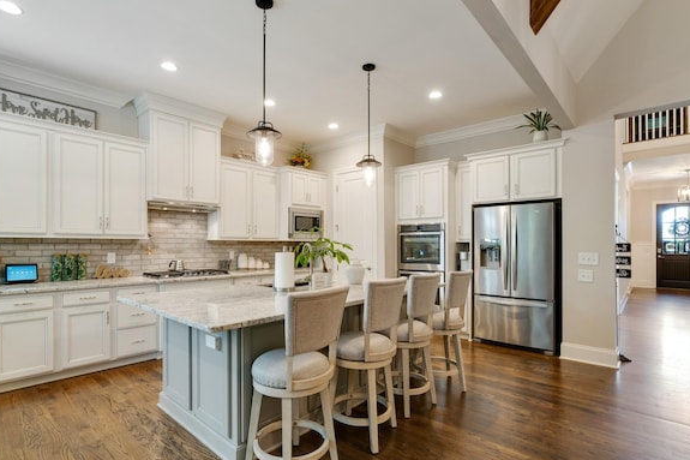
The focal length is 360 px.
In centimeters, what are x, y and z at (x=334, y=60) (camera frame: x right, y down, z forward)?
(-11, -156, 334)

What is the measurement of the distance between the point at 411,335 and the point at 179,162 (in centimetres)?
334

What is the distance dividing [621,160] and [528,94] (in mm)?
3509

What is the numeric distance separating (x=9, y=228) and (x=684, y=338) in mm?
7948

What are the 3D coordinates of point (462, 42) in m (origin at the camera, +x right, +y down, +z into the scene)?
(0.98, -1.57, 3.09)

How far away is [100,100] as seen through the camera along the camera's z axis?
3.91 metres

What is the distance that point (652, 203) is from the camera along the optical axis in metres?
10.4

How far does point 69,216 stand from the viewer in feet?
11.4

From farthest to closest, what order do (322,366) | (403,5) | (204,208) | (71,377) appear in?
(204,208) > (71,377) > (403,5) > (322,366)

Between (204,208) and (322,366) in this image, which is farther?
(204,208)

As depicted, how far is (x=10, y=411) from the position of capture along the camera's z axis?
262cm

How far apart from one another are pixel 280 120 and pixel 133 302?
11.0ft

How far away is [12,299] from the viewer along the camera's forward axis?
293 cm

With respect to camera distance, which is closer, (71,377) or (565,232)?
(71,377)

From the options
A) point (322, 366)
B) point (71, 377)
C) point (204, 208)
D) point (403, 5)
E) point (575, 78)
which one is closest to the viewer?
point (322, 366)

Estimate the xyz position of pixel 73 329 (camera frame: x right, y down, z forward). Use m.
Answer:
(-2.56, 0.94, 3.25)

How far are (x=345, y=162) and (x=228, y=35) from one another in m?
3.02

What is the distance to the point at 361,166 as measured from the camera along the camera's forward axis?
355 centimetres

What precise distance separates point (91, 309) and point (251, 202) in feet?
7.79

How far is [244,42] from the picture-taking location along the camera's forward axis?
9.89 ft

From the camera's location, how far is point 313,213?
5755 millimetres

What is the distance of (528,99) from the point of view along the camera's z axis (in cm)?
432
